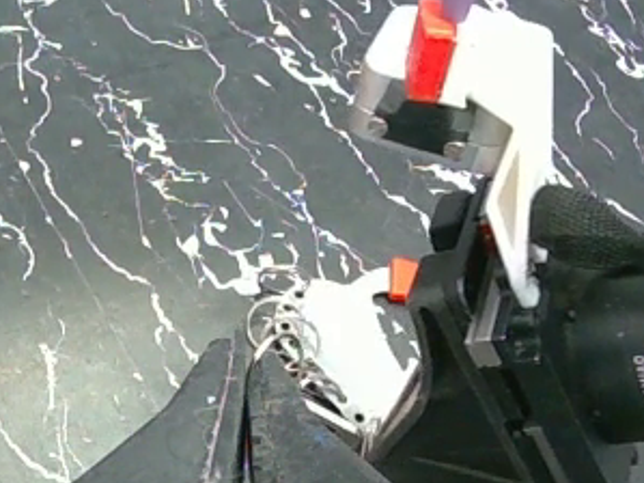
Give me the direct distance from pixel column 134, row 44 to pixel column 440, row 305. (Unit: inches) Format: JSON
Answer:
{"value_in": 10.3}
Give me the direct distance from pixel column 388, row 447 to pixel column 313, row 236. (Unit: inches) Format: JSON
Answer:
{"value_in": 5.1}
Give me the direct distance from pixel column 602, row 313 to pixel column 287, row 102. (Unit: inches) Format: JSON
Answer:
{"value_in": 9.3}
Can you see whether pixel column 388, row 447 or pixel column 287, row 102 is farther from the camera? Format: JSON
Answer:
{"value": "pixel column 287, row 102"}
